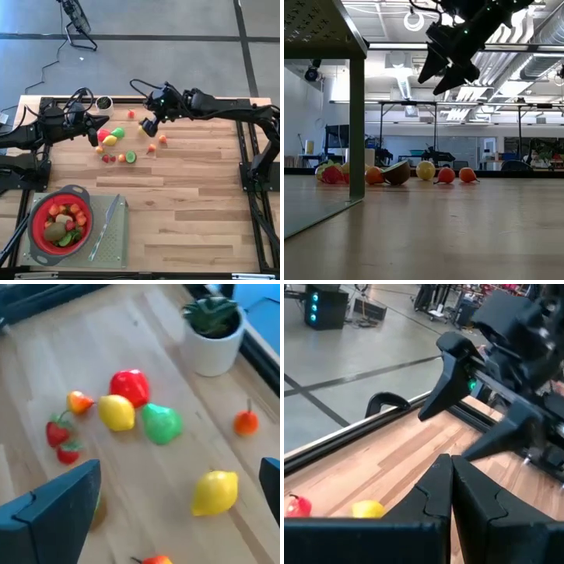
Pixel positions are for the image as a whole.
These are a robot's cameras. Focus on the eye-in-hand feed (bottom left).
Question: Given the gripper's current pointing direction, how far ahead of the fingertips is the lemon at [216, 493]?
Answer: 11.7 cm

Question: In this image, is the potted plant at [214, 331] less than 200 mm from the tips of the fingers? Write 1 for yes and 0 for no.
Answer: 0

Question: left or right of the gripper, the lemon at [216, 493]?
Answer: right

